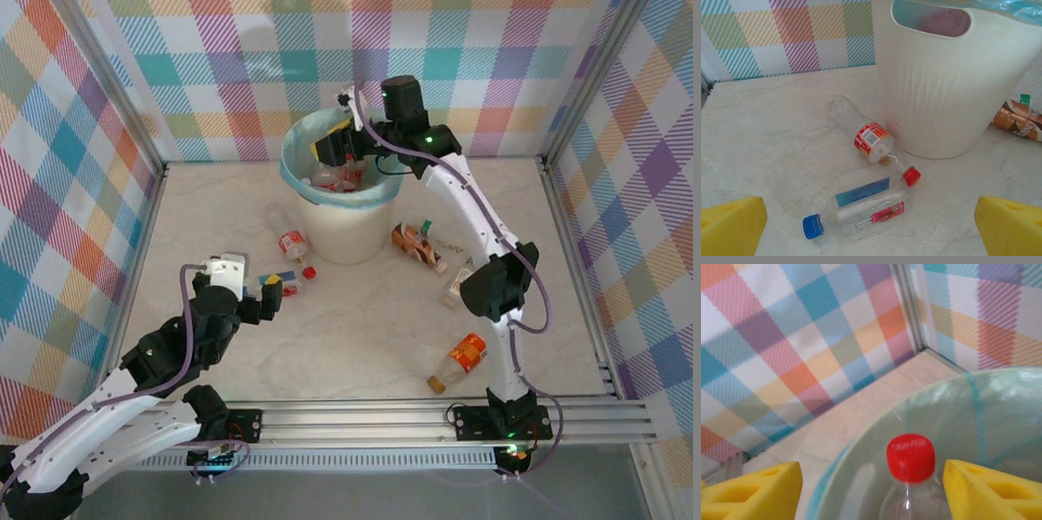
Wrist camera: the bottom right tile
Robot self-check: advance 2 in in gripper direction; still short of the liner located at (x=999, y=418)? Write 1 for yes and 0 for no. 1
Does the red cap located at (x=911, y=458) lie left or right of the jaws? Right.
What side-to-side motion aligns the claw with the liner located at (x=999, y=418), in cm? Right 12.3 cm.
